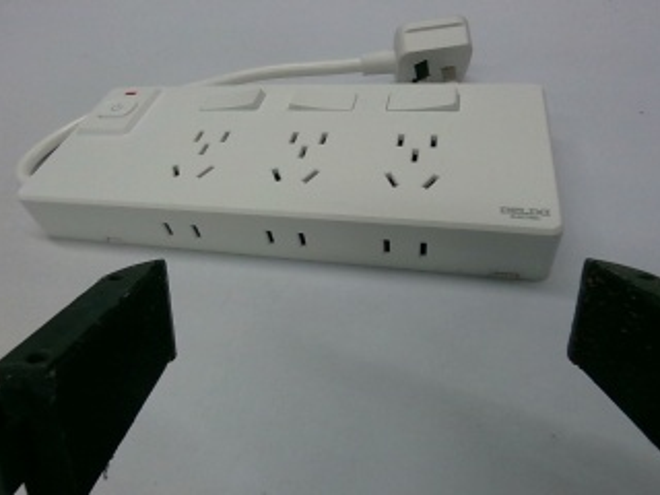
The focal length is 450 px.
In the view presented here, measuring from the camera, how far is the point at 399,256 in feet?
0.527

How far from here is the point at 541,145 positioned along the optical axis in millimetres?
163

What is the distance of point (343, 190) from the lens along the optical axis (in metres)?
0.161

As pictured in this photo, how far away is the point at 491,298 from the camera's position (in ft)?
0.500

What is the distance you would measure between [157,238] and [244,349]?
0.216ft

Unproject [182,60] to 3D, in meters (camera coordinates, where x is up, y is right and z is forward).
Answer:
(0.126, -0.099, 0.301)

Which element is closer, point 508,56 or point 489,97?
point 489,97

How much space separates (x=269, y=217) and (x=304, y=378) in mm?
57

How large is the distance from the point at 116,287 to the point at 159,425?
7.7 centimetres

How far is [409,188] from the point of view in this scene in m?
0.158

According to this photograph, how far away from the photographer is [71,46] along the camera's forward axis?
343mm

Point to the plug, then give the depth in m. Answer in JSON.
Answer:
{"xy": [430, 48], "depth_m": 0.208}

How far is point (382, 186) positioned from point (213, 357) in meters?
0.083

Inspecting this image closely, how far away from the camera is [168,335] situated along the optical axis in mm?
92

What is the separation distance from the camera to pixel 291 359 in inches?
5.80

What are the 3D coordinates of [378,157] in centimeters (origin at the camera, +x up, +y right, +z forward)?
(3.4, 1.8, 17.0)

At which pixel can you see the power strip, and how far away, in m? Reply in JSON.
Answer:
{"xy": [306, 176], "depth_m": 0.169}

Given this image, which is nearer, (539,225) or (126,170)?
(539,225)

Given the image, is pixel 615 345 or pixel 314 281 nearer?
pixel 615 345
